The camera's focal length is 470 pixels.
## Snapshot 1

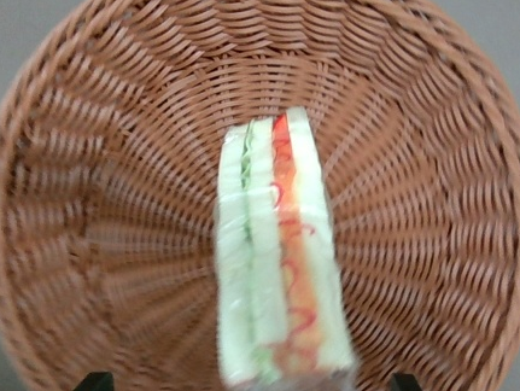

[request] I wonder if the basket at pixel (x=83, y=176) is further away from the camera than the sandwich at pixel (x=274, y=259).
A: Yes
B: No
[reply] A
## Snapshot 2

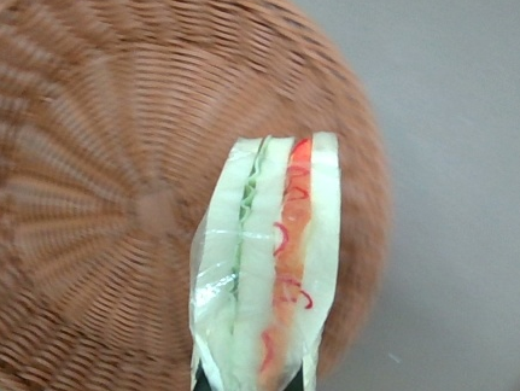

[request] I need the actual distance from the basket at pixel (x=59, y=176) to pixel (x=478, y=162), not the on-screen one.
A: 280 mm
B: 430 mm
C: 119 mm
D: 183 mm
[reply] A
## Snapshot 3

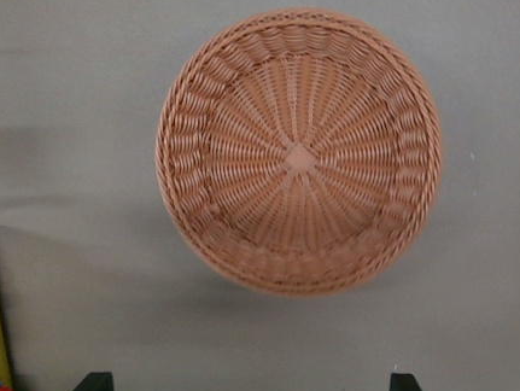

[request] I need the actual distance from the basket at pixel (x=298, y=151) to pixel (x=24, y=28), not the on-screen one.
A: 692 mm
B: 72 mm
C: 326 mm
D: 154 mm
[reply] C
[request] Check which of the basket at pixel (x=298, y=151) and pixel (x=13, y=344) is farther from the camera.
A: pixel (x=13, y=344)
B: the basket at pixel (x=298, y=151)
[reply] A
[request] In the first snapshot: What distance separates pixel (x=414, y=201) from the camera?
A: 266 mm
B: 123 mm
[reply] A
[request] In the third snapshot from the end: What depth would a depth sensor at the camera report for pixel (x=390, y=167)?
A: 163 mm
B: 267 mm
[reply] B
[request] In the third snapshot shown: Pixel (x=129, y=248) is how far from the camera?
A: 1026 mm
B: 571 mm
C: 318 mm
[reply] B
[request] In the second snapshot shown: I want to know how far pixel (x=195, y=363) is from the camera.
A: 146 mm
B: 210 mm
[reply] A
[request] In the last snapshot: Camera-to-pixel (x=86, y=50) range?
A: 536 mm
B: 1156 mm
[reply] A
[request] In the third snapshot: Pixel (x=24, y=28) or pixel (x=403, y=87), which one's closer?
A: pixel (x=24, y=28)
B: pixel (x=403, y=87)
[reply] B
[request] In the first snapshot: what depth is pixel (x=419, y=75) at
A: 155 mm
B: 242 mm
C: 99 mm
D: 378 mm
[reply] B
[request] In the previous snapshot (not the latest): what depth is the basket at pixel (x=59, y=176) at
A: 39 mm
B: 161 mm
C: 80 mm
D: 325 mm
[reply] D
